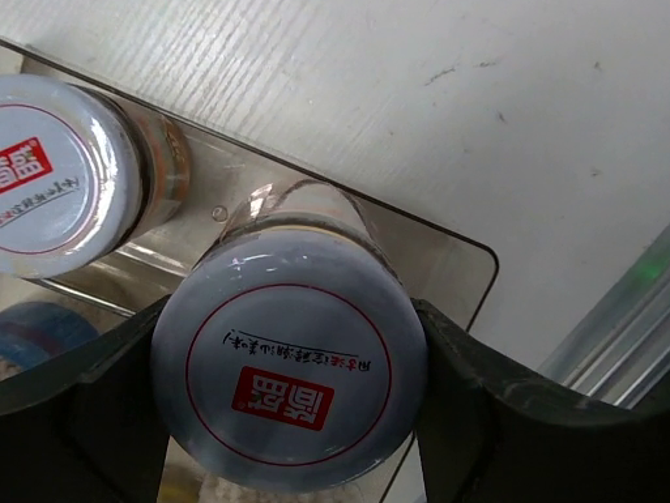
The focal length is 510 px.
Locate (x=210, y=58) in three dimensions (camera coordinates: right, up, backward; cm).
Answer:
(-5.8, 9.0, -23.6)

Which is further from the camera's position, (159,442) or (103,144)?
(103,144)

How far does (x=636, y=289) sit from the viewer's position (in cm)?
29.1

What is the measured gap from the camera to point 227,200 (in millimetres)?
250

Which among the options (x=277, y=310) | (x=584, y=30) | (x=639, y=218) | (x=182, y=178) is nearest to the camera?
(x=277, y=310)

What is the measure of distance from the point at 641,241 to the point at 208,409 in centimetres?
24.8

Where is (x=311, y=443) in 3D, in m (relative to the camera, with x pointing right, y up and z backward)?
(-0.005, -0.043, -0.116)

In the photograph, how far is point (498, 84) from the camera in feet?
0.810

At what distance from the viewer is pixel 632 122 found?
0.256 m

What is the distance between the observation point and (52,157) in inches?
5.81

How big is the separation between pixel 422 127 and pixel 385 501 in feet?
0.690

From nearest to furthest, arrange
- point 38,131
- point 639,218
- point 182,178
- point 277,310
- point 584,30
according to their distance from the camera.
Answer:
point 277,310, point 38,131, point 182,178, point 584,30, point 639,218

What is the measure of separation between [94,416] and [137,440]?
0.95 inches

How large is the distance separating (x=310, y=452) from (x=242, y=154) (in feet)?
0.538

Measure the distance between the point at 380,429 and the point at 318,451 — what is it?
0.050ft

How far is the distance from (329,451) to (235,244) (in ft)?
0.169

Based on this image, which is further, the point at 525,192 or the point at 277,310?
the point at 525,192

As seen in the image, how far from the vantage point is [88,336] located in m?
0.211

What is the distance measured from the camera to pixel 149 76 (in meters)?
0.236

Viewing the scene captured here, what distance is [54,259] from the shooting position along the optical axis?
0.504 feet

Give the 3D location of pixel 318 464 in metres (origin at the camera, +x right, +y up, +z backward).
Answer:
(-0.004, -0.049, -0.117)

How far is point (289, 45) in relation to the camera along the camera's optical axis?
0.777ft

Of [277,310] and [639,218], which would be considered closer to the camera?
[277,310]
